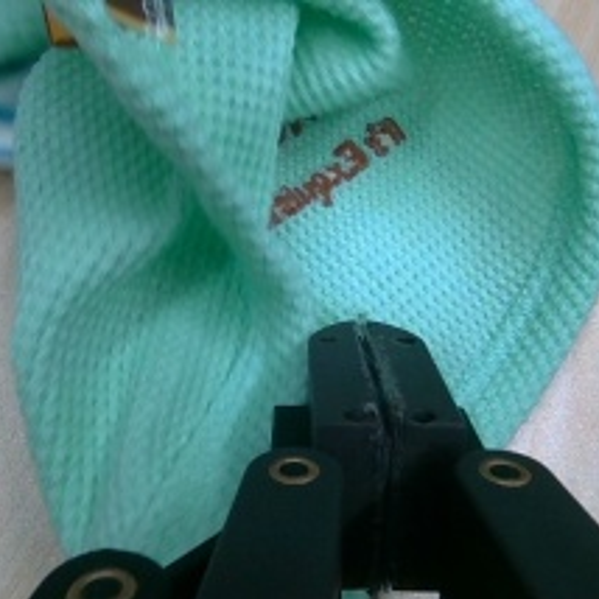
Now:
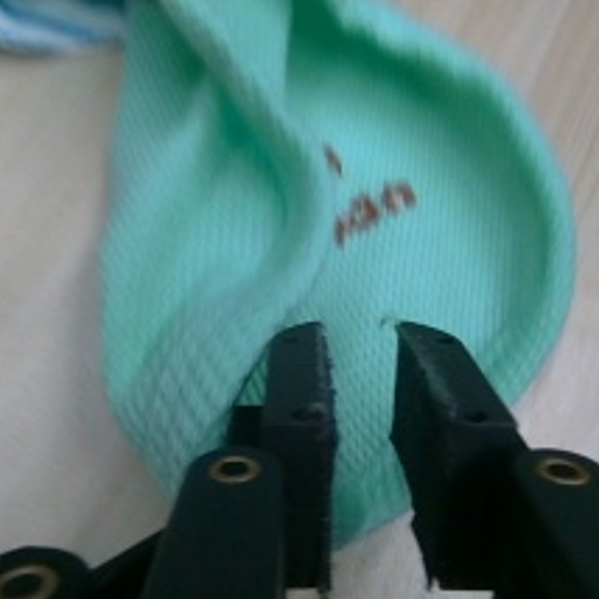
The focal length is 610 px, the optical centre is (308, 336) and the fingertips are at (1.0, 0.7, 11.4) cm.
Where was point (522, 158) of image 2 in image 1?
[550, 86]
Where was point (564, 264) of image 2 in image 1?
out of view
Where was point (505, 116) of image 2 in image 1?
[529, 40]
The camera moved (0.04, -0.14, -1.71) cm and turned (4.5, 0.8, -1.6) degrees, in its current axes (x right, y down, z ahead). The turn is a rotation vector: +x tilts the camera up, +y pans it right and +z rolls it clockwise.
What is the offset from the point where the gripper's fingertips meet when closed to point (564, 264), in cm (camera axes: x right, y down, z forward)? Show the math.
Same point in image 1: out of view, so can't triangulate
Depth by eye ≈ 15.1 cm
Right of the camera = (x − centre x) × depth ÷ focal length = (564 − 308) × 15.1 ÷ 610 = 6.3 cm
Down from the camera = (y − centre y) × depth ÷ focal length = (264 − 336) × 15.1 ÷ 610 = -1.8 cm
Offset = (right, down, depth) − fingertips = (6.3, -1.8, 15.1) − (1.0, 0.7, 11.4) = (5.3, -2.5, 3.7) cm
Between the fingers? no
